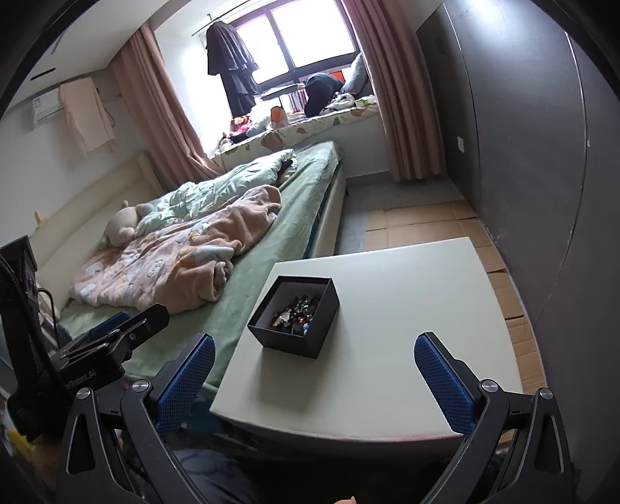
* **the black box at column 285, row 287 breadth:** 0.120 m.
